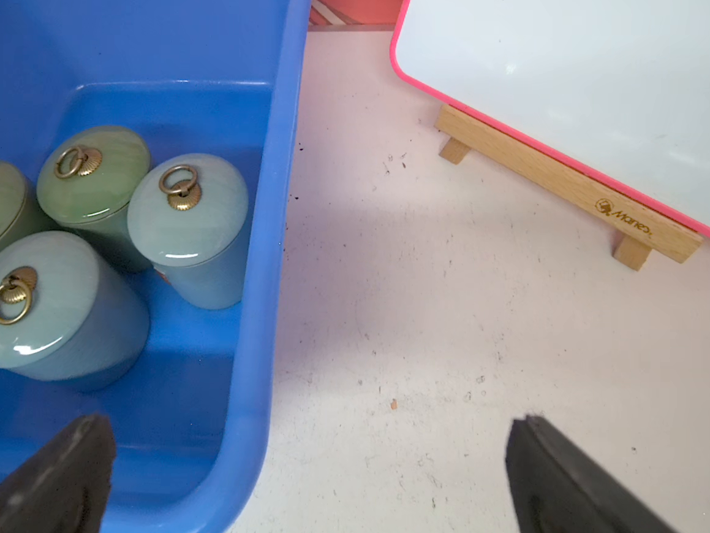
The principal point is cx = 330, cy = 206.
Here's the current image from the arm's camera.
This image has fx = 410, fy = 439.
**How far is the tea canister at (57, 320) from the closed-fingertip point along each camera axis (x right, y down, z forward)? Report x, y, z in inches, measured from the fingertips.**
(-6.0, 0.4, 5.6)

